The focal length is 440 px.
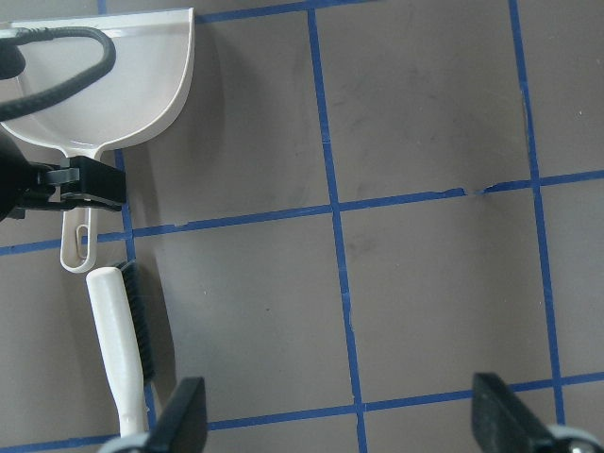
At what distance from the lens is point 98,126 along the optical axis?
51.0 cm

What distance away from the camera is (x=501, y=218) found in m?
0.52

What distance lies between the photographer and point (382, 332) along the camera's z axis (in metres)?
0.52

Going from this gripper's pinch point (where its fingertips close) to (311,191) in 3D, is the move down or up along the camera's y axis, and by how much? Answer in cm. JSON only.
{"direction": "up", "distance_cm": 9.8}

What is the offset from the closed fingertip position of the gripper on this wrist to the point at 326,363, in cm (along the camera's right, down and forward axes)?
(1.1, 10.7, 35.9)

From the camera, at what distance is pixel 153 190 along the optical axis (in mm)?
513

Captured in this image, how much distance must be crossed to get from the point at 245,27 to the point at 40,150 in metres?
0.28

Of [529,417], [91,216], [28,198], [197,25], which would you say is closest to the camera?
[529,417]

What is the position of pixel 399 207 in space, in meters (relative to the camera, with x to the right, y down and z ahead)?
(0.108, -0.019, 0.515)

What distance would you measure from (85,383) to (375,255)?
37.8 centimetres

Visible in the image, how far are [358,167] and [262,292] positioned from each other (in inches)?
7.30

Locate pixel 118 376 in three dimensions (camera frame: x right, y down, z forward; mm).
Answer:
(-200, 161, 460)

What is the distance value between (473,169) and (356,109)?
155 millimetres

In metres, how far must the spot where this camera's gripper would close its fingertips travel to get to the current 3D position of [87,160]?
0.30

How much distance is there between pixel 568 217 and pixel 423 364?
24.6 cm

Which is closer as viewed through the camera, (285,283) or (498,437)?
(498,437)

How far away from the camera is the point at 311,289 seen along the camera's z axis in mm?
517

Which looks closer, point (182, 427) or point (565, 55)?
point (182, 427)

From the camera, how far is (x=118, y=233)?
0.51 meters

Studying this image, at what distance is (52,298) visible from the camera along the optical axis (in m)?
0.52

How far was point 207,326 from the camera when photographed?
0.52 m

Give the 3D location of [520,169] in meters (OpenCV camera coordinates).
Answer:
(0.251, -0.064, 0.514)

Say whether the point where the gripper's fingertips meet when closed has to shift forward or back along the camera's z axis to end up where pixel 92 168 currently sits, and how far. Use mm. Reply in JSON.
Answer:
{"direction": "forward", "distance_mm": 213}

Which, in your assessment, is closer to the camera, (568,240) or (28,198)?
(28,198)

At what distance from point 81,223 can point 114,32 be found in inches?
8.86

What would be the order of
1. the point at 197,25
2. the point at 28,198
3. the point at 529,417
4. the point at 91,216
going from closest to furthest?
the point at 529,417, the point at 28,198, the point at 91,216, the point at 197,25

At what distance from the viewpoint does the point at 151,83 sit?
509mm
